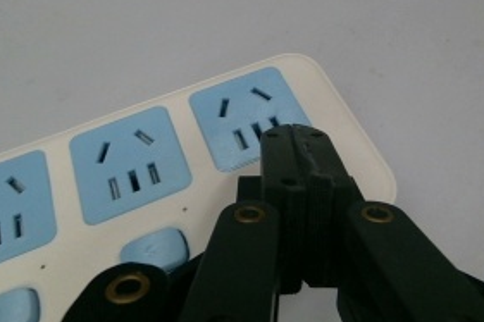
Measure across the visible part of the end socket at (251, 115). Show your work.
Actual span ≈ 3.4 cm
Endpoints: (204, 135), (295, 98)
Span in the image = sqrt((295 - 204)^2 + (135 - 98)^2) = 98 px
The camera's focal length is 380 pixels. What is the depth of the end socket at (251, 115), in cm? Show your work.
Distance = focal length * actual span / span in the image = 380 * 3.4 / 98 = 13.2 cm
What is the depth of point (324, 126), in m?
0.127
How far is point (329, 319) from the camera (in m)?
0.123
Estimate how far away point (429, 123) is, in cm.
15.1
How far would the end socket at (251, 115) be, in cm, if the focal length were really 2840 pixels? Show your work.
Distance = focal length * actual span / span in the image = 2840 * 3.4 / 98 = 98.5 cm
